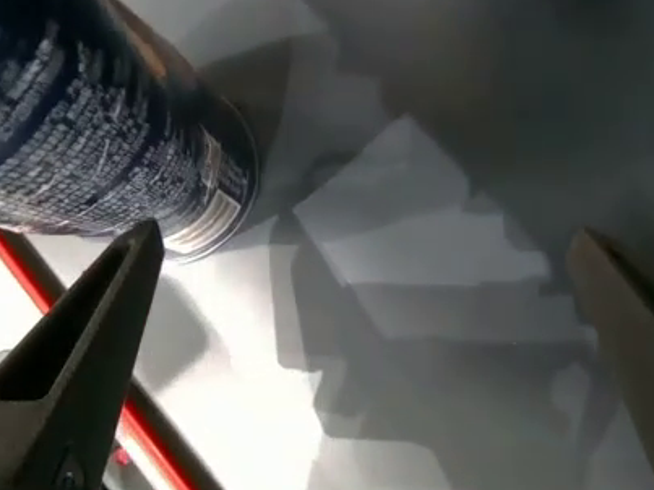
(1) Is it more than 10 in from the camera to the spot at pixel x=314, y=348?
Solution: no
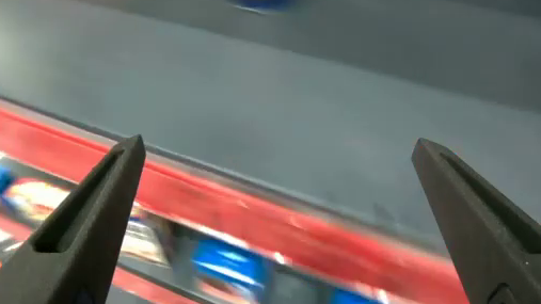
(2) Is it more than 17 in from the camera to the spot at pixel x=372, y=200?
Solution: no
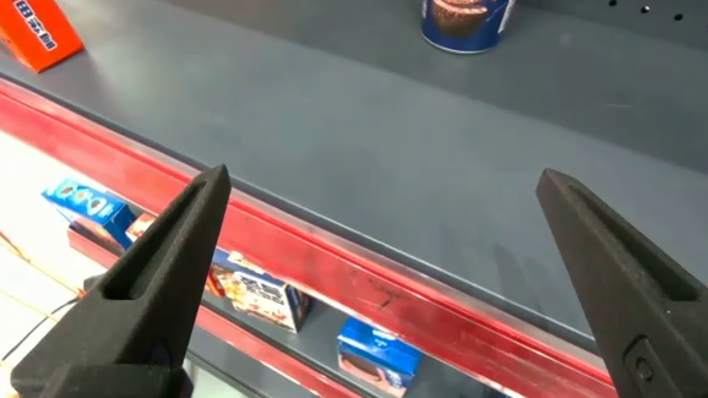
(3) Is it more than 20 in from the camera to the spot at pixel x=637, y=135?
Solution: no
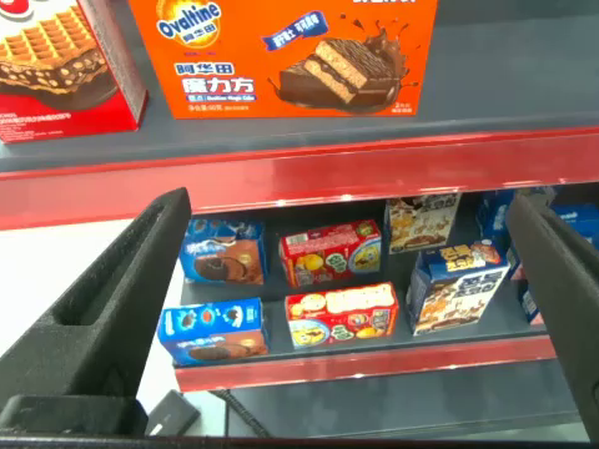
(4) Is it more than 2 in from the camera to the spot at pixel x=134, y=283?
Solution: yes
